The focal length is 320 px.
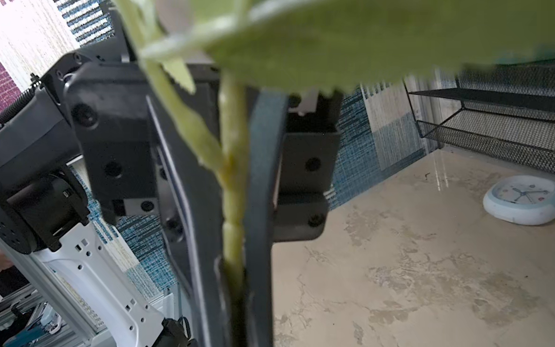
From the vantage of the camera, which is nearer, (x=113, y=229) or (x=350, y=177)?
(x=113, y=229)

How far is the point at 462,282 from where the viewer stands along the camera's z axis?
522 mm

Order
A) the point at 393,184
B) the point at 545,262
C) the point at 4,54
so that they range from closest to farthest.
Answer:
the point at 545,262, the point at 4,54, the point at 393,184

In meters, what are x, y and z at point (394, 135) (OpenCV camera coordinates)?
(0.307, -0.090, 0.893)

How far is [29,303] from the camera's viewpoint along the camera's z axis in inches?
39.53

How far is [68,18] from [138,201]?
2.019 feet

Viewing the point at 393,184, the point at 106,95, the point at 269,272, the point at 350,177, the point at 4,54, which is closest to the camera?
the point at 269,272

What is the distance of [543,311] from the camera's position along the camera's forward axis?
0.444 metres

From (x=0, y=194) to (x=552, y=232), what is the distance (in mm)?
774

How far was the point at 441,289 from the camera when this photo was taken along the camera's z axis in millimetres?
522

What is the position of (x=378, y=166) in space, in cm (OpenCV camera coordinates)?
(27.1, -1.5, 90.0)

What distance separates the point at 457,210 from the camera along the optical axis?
26.03 inches

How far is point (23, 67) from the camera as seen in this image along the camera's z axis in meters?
0.571

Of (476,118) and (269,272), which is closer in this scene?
(269,272)

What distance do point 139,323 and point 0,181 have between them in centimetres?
25.0

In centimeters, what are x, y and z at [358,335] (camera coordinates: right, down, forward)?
(12.7, 24.3, 50.4)

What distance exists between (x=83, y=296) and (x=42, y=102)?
25.9cm

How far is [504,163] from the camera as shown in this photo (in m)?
0.725

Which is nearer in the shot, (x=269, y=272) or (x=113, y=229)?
(x=269, y=272)

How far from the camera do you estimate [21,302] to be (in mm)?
1003

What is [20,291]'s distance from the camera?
104.9cm

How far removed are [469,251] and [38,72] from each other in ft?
2.762

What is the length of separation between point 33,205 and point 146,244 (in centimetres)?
44.2
